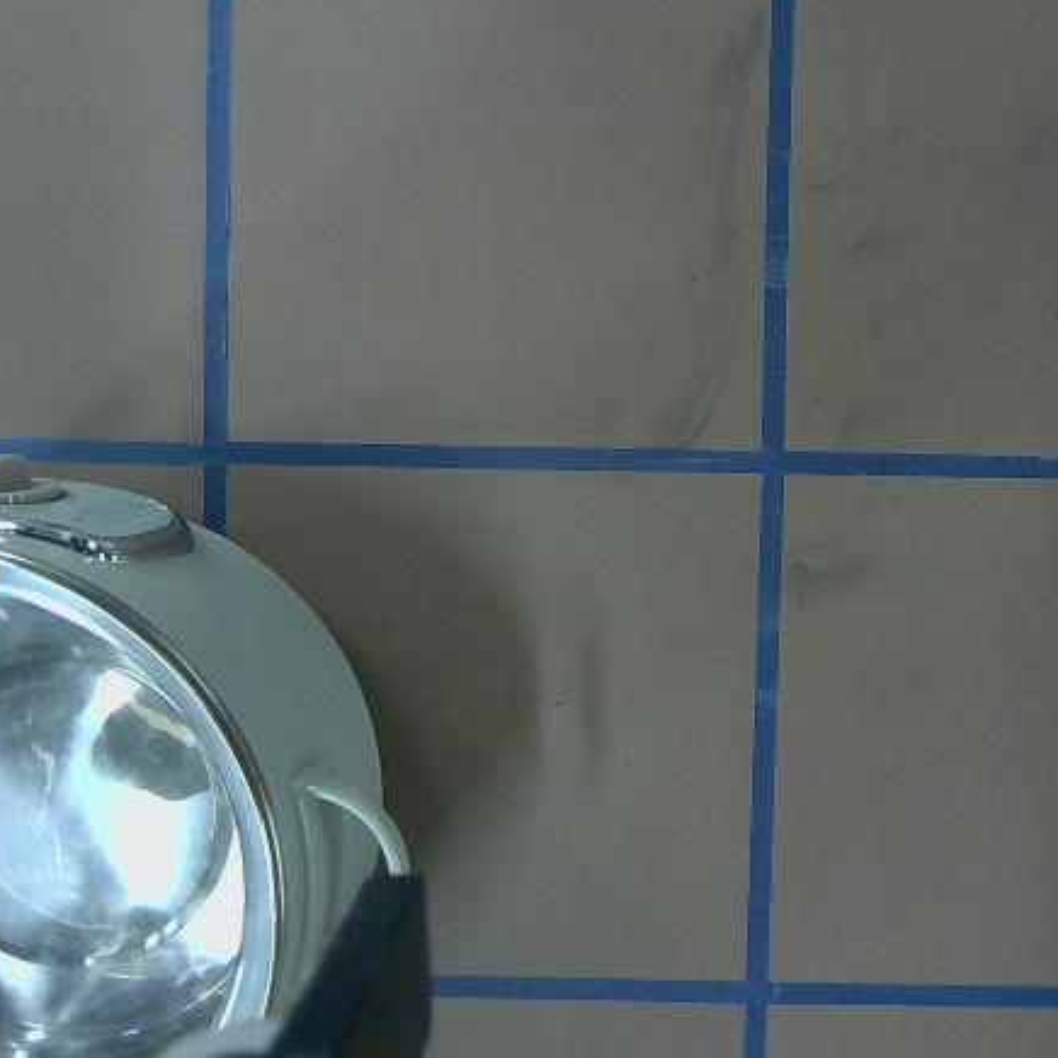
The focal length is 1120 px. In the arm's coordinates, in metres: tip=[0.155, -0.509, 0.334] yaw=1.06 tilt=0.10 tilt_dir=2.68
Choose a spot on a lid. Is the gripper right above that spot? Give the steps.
Lid: pixel (71, 780)
Spot straight below the gripper: (712, 612)
Error right in the image ≈ -0.257 m
Error up in the image ≈ -0.058 m
Image right, in the arm's axes = (cos(yaw), sin(yaw)) = (cos(1.06), sin(1.06)) = (0.489, 0.872)
Image up, in the arm's axes = (-sin(yaw), cos(yaw)) = (-0.872, 0.489)
Move = error right × image right + error up × image up = -0.257 × (0.489, 0.872) + (-0.058) × (-0.872, 0.489) = (-0.075, -0.252) m
Target = tip + move = (0.155, -0.509) + (-0.075, -0.252) = (0.080, -0.761) m
Distance to move = √((-0.075)² + (-0.252)²) = 0.263 m
Lined up (within 0.02 m)? 0.263 ≥ 0.02, so no
